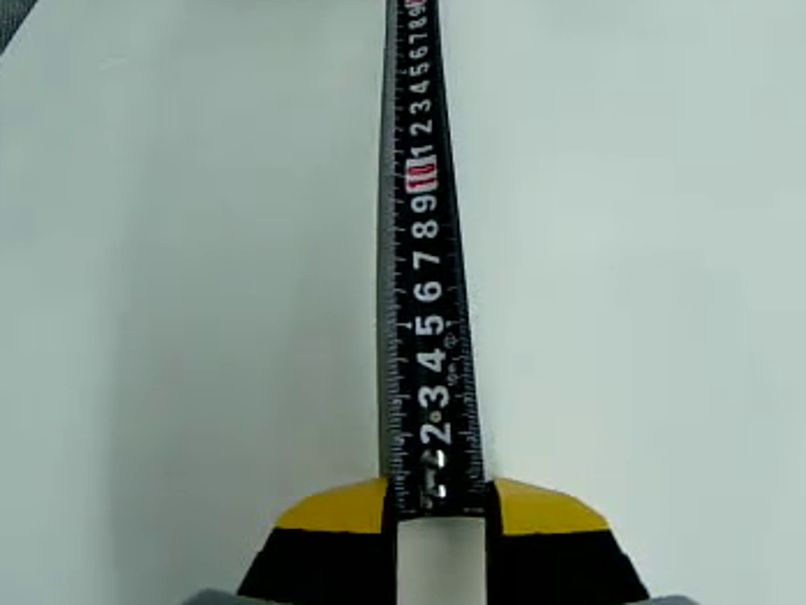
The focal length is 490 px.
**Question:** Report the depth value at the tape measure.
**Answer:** Approximately 0.12 m.

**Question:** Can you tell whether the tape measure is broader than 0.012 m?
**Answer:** yes

